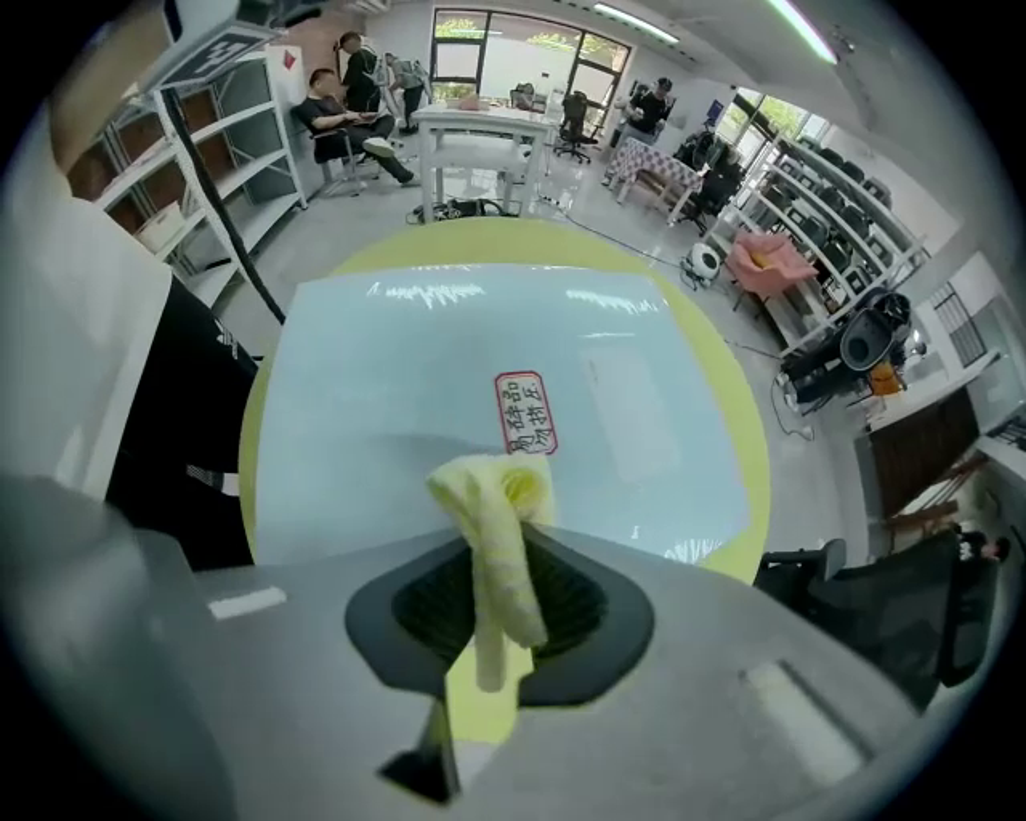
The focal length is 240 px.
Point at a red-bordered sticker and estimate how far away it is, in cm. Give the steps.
Pixel: (525, 414)
Endpoints: (501, 417), (550, 409)
Span in pixels = sqrt((550 - 501)^2 + (417 - 409)^2) = 50 px
True span ≈ 2.8 cm
Depth = focal length * true span / span in pixels = 240 * 2.8 / 50 = 13.4 cm
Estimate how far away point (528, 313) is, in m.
0.160
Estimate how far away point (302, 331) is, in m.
0.131
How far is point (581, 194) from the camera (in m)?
2.104
